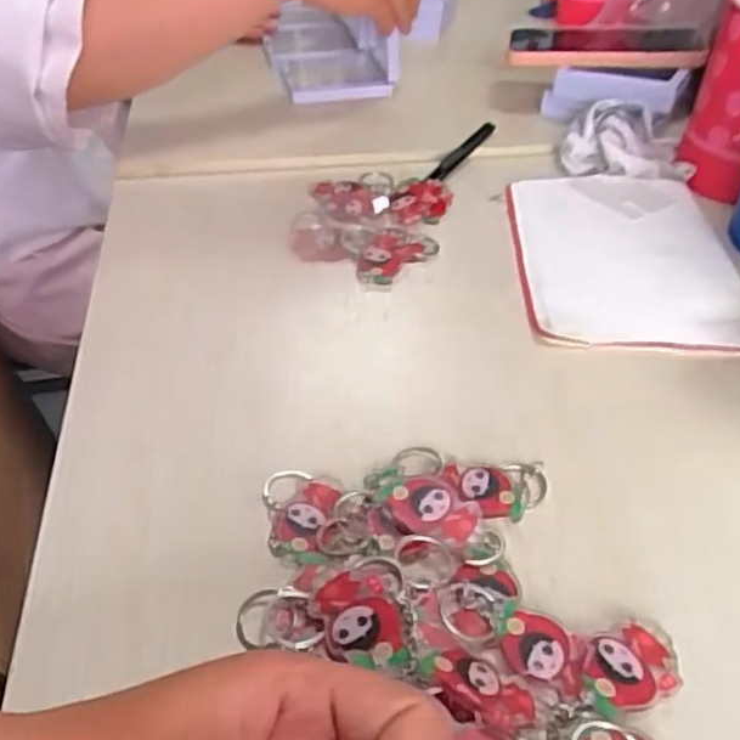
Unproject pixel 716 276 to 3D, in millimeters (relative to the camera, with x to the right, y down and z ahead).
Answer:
(207, -57, 505)

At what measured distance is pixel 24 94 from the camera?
51.7cm

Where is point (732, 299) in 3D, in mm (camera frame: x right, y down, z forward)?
(210, -41, 489)

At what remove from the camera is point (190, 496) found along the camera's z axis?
1.211 ft

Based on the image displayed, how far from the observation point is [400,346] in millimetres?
450

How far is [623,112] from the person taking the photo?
629 millimetres

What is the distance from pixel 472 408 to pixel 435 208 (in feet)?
0.647

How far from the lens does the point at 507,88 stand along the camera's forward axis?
0.731 m

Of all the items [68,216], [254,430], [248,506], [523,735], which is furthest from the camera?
[68,216]

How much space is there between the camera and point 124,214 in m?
0.558

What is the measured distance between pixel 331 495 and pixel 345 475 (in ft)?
0.057

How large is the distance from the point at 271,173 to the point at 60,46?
0.569 feet

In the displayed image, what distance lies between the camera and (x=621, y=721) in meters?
0.291

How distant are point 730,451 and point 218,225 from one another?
0.342 meters

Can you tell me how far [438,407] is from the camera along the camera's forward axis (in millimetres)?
412

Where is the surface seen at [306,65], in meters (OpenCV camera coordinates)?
(-0.059, -0.282, 0.731)

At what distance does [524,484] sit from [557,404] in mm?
67

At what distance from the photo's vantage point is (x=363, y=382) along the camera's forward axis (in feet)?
1.400

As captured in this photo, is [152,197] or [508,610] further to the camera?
[152,197]

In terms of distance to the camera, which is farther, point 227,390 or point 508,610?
point 227,390

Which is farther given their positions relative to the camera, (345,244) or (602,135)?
(602,135)

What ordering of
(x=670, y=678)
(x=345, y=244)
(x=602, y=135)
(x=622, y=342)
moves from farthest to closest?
(x=602, y=135) > (x=345, y=244) > (x=622, y=342) > (x=670, y=678)

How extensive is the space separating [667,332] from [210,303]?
26.5 centimetres
